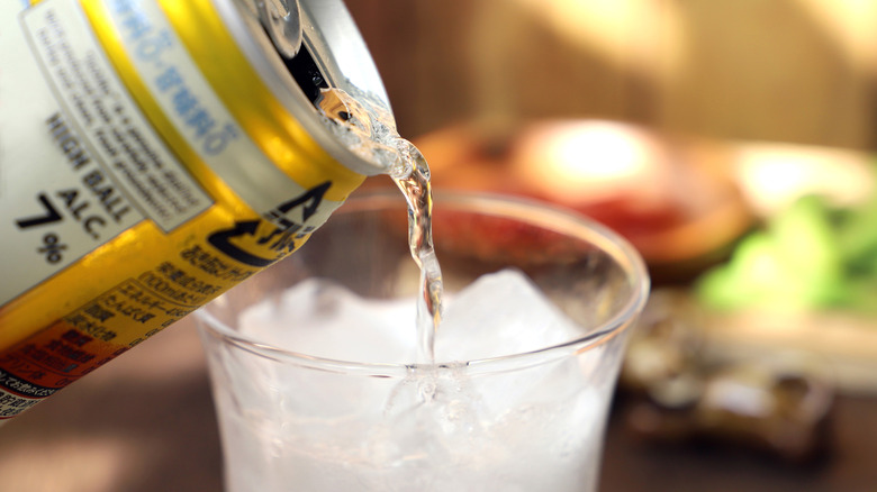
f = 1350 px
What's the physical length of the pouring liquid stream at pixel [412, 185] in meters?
0.050
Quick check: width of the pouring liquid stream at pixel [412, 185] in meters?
0.005
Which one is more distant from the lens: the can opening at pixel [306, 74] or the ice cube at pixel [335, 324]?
ice cube
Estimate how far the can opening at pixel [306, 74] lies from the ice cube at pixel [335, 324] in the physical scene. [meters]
0.068
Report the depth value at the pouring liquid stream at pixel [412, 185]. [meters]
0.256
